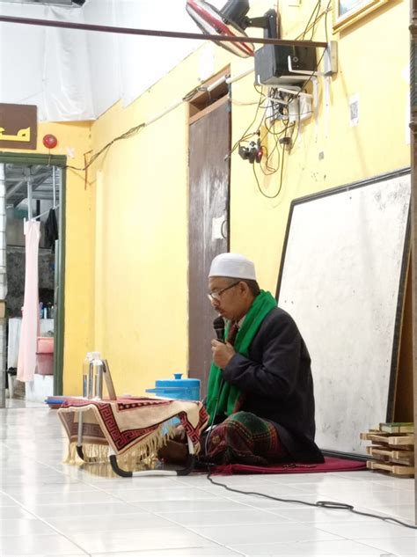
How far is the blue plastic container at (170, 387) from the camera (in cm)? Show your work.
Endpoints: (146, 390), (200, 396)
True size ~ 27.3 cm
Size in pixels = sqrt((200 - 146)**2 + (396 - 390)**2) = 54 px
Focal length ~ 1040 px
Depth = focal length * true size / size in pixels = 1040 * 27.3 / 54 = 525.8 cm
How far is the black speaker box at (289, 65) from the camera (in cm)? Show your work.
Endpoints: (254, 64), (317, 66)
True size ~ 35.8 cm
Size in pixels = sqrt((317 - 254)**2 + (66 - 64)**2) = 63 px
Depth = focal length * true size / size in pixels = 1040 * 35.8 / 63 = 591.0 cm
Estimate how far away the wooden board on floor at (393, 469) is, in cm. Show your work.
Endpoints: (366, 466), (414, 472)
True size ~ 21.1 cm
Size in pixels = sqrt((414 - 366)**2 + (472 - 466)**2) = 48 px
Depth = focal length * true size / size in pixels = 1040 * 21.1 / 48 = 457.2 cm
